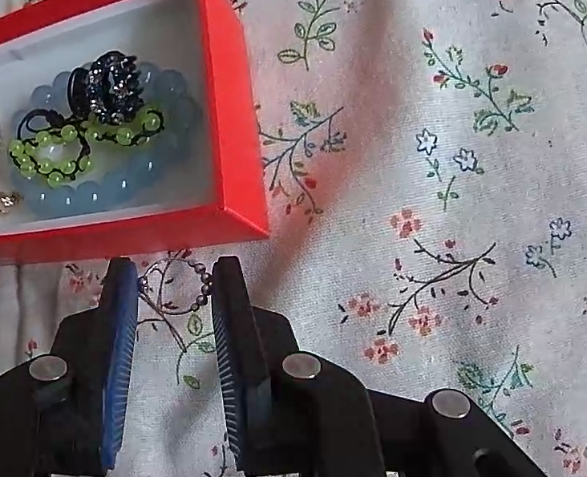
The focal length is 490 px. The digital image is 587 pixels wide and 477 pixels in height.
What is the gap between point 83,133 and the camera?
15.7 centimetres

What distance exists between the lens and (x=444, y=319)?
0.562 feet

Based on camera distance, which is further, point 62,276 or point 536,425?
point 62,276

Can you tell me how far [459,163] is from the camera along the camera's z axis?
0.584 feet

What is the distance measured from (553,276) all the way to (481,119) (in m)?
0.066

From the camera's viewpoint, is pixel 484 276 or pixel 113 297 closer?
pixel 113 297

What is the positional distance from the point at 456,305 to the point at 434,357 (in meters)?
0.019

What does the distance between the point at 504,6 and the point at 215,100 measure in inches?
5.51

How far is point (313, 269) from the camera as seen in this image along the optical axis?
17.5 cm

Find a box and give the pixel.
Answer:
[231, 103]

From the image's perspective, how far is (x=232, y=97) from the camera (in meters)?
0.154

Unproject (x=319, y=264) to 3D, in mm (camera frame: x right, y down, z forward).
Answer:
(9, 9, 175)

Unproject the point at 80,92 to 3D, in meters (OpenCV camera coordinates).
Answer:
(-0.066, -0.045, 0.139)

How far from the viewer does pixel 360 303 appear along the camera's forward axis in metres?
0.173

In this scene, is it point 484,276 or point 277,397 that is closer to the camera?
point 277,397

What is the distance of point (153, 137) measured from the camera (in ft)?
0.495

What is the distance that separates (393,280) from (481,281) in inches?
1.31

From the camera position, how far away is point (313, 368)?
8.4cm
